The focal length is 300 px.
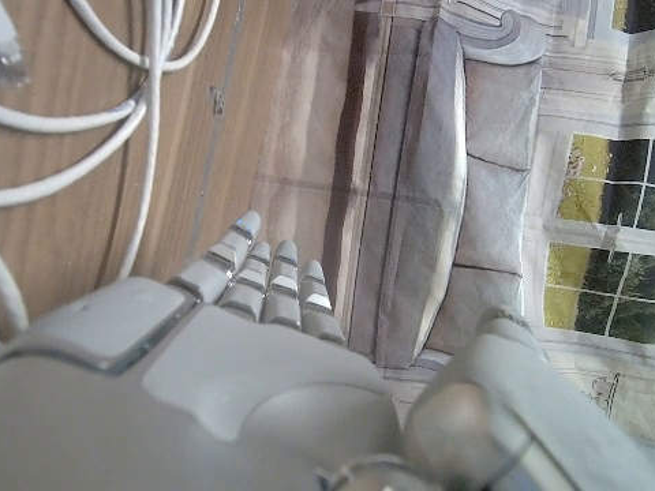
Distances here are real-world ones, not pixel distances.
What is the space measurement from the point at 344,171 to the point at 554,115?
1.353 feet

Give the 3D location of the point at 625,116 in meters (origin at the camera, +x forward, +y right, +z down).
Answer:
(0.608, 0.547, -0.219)

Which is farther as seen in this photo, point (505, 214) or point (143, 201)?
point (505, 214)

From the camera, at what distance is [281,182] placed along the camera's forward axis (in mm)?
564

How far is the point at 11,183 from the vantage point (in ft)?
0.33

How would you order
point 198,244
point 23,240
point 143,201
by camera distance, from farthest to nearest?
point 198,244 > point 143,201 > point 23,240

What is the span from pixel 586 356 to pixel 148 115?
802 millimetres

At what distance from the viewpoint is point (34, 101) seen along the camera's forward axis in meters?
0.10

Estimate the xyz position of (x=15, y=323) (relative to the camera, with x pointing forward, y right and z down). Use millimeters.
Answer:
(98, -109, 25)

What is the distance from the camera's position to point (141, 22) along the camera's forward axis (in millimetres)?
152

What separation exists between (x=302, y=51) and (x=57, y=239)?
56.5 centimetres

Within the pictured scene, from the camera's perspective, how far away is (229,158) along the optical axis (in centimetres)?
37.1

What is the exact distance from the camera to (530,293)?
23.76 inches

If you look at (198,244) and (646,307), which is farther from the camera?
(646,307)

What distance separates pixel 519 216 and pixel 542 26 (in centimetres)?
33.5

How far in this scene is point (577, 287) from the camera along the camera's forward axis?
618mm

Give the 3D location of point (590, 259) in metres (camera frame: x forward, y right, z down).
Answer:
(0.608, 0.493, 0.026)

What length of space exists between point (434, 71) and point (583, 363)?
0.59 m

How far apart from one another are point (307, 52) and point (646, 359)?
0.83 meters

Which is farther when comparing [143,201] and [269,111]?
[269,111]

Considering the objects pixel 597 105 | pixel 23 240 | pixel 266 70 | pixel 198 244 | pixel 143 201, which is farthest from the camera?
pixel 597 105

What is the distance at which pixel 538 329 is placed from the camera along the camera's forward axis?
596 millimetres

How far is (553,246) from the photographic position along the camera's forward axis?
61.8 cm
